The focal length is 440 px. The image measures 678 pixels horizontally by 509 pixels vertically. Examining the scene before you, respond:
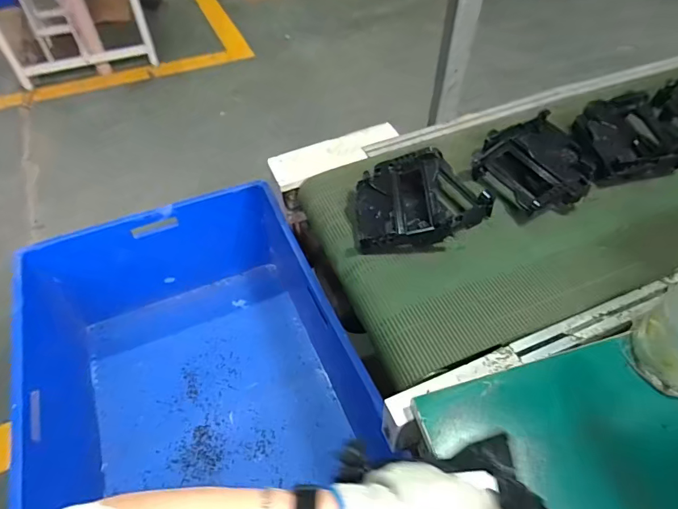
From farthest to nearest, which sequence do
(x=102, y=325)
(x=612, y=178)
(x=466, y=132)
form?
(x=102, y=325)
(x=466, y=132)
(x=612, y=178)

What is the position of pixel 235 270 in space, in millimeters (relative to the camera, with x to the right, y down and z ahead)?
(-313, 49, 1321)

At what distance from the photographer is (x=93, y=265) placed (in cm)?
109.7

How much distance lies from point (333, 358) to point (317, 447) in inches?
8.73

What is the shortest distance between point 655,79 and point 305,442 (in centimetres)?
120.5

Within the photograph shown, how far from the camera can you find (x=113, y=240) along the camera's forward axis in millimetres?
1090

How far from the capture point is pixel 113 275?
1140 millimetres

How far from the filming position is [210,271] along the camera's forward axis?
128.4 cm

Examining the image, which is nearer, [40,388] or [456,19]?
[456,19]

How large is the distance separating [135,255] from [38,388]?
0.386 meters

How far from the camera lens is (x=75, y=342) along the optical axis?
1118mm

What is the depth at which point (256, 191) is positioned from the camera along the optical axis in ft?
3.783

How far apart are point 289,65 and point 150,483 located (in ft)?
7.831

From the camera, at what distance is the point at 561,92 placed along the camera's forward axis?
3.478ft

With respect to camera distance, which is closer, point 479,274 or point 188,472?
point 479,274

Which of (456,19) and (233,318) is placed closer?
(456,19)

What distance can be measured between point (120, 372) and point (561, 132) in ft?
3.916

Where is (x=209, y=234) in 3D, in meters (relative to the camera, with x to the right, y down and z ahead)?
(-0.354, -0.054, 1.198)

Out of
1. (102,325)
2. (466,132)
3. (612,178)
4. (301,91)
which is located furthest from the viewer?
(301,91)

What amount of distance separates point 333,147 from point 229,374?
678 millimetres

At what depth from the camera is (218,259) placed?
1271mm

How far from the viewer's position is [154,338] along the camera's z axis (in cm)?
121.0

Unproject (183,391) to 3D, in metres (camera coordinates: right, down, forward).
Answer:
(-0.419, 0.370, 1.181)
